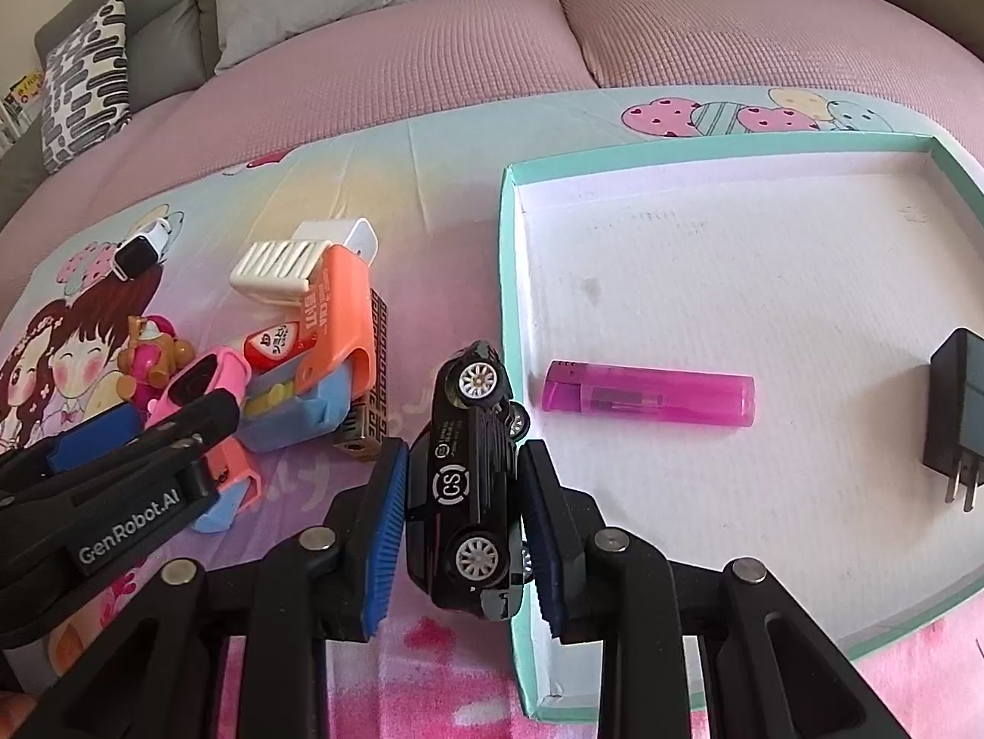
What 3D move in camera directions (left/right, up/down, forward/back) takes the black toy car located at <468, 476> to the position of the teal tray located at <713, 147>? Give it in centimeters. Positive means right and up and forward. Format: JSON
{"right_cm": 12.8, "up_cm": 12.6, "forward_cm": 9.7}

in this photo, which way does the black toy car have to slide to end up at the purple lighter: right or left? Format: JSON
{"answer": "right"}

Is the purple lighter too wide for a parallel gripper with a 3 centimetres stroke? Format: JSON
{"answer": false}

